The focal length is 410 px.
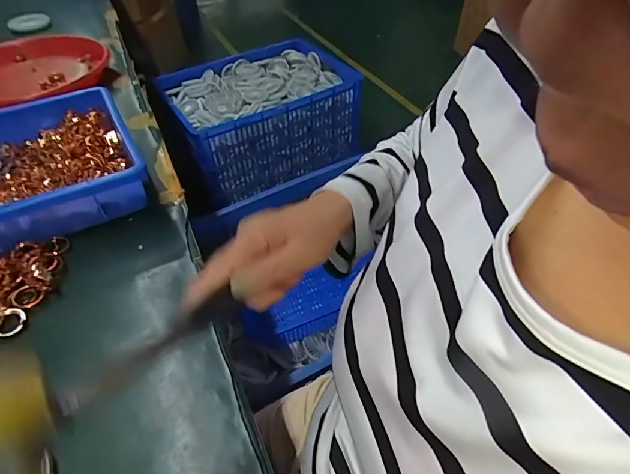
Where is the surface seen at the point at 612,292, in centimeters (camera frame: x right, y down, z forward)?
(11.0, 2.0, 15.1)

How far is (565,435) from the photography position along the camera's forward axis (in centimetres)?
14.6

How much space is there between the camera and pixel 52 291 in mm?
404

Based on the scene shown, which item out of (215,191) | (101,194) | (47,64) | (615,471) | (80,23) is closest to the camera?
(615,471)

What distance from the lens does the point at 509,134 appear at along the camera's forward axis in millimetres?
213

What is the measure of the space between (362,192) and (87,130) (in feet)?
1.304

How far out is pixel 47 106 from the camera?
53.8 cm

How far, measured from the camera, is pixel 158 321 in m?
0.378

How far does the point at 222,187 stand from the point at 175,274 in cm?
100.7

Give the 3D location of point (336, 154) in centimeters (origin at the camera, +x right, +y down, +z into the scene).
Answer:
(8.6, -33.3, 164.1)

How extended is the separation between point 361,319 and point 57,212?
347 millimetres

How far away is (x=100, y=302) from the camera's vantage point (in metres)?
0.399

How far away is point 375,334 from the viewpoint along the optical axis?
0.247 metres

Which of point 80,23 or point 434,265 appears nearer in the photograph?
point 434,265

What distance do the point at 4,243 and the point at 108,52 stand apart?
1.597 ft

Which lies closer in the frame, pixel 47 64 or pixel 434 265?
pixel 434 265

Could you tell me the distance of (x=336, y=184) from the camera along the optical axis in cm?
36.5

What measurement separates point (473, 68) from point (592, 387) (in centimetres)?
20.0

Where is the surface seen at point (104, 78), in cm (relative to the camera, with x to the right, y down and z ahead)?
(-38.0, -28.5, 72.9)

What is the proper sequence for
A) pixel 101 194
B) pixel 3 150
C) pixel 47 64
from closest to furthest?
pixel 101 194
pixel 3 150
pixel 47 64

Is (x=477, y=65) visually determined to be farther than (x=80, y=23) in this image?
No

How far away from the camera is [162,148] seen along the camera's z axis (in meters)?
0.570

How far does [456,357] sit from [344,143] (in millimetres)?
1516
